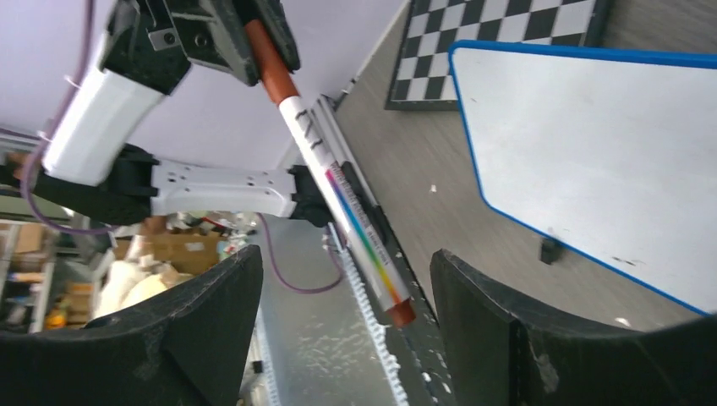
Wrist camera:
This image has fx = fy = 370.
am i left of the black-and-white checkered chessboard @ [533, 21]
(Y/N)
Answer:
Y
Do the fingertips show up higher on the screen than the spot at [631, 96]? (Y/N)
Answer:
N
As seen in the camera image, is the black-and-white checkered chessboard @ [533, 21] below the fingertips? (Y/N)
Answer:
N
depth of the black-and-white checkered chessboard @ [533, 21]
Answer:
43.5 centimetres
